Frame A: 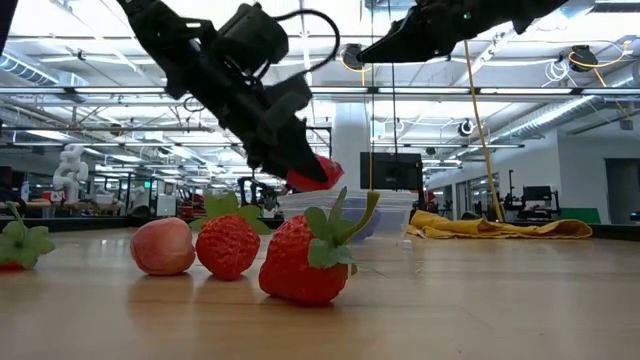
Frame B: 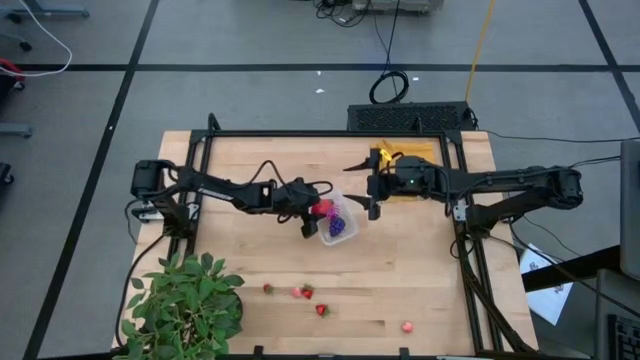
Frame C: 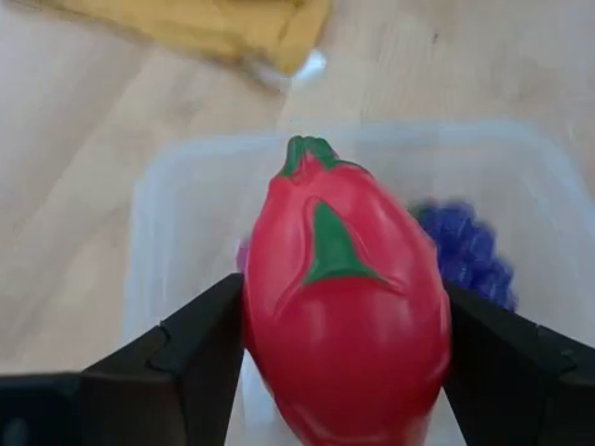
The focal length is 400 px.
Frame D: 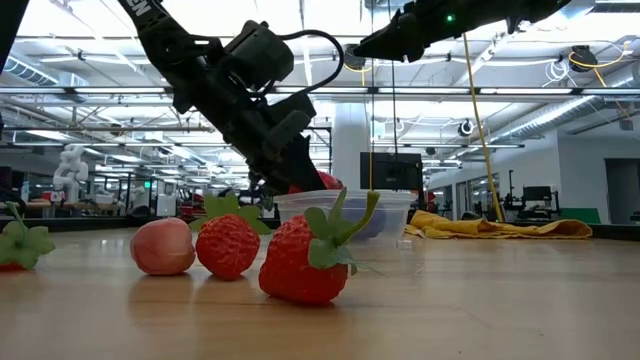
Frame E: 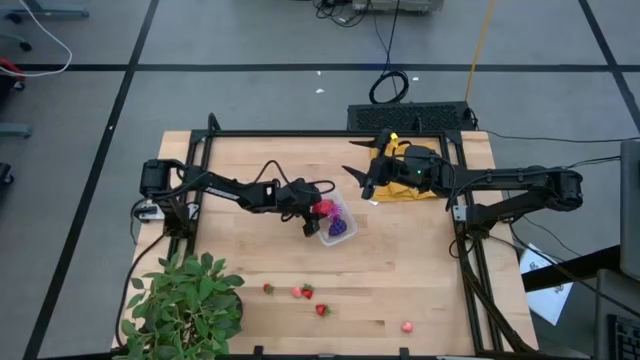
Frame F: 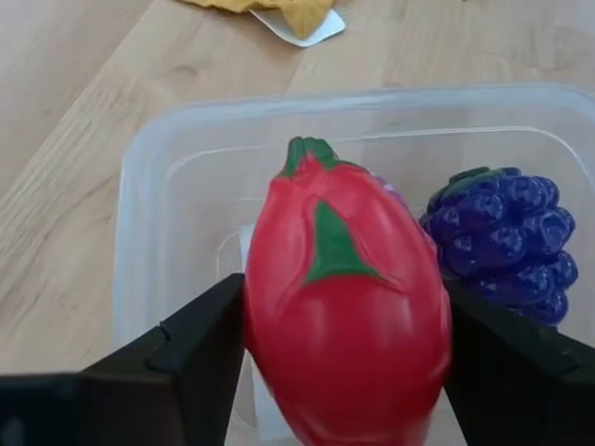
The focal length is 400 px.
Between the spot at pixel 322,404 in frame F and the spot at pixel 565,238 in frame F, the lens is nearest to the spot at pixel 322,404 in frame F.
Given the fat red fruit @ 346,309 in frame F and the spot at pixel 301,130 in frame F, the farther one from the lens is the spot at pixel 301,130 in frame F.
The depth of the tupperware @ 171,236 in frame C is 7.8 inches.
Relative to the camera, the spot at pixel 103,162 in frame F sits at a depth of 7.2 inches.
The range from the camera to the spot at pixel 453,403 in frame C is 3.5 inches.
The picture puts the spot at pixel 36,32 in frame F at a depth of 8.5 inches.
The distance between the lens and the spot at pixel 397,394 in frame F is 2.9 inches.
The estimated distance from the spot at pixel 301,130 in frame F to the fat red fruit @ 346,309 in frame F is 3.7 inches.
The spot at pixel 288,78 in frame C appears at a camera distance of 10.0 inches.
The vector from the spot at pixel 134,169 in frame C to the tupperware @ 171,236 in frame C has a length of 1.9 inches.
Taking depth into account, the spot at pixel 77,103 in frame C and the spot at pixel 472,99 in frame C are 9.6 inches apart.
